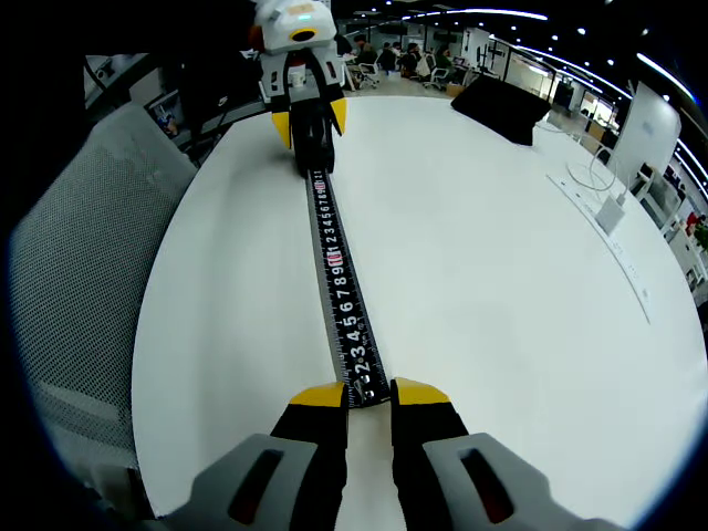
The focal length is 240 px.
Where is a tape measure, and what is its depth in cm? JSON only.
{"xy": [352, 343], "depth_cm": 12.9}
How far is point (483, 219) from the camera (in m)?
0.210
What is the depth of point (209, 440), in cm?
9.9
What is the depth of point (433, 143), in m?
0.312
